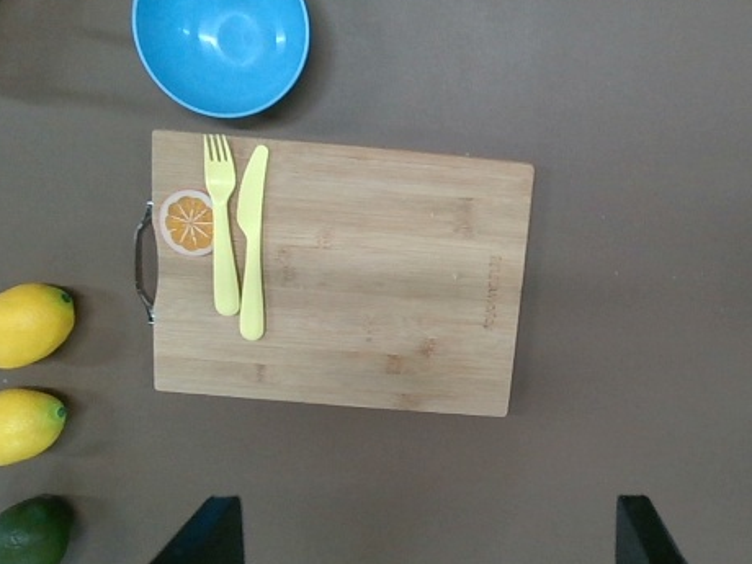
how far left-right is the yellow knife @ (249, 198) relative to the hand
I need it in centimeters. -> My estimate is 18.3cm to the left.
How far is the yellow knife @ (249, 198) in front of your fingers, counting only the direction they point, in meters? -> Close to 0.393m.
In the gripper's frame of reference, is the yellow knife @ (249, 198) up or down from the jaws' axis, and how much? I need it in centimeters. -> Go 9.0cm up.
